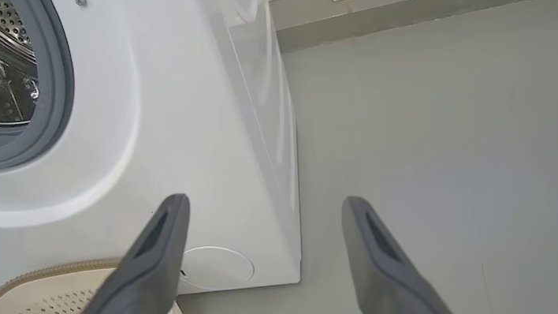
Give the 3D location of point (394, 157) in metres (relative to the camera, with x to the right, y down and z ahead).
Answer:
(0.194, 0.001, 0.671)

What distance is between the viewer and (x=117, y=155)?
382 millimetres

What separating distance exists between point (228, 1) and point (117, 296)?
32.3 centimetres

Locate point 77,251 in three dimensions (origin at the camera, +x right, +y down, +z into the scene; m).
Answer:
(-0.250, 0.118, 0.473)

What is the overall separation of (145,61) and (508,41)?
823 mm

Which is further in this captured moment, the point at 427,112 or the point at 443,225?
the point at 427,112

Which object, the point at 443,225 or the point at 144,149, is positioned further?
the point at 443,225

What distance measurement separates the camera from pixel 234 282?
510 millimetres

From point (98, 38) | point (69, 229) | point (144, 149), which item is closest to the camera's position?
point (98, 38)

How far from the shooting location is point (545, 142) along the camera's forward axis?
0.616 m

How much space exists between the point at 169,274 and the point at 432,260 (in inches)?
19.67

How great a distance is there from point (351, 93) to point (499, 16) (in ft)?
1.404

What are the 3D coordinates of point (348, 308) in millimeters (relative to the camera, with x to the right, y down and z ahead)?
(85, 187, 493)

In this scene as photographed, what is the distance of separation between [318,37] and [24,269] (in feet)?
2.741

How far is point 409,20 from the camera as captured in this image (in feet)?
3.300

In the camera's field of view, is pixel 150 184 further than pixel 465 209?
No

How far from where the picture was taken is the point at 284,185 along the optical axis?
1.607 ft

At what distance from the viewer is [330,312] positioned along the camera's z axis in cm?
49.5

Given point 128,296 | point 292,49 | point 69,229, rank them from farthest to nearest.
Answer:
point 292,49 > point 69,229 > point 128,296

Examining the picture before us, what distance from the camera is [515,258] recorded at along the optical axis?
0.492 m

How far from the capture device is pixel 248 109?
36.3 cm

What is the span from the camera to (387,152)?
0.684 meters

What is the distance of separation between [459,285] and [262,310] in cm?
24.5
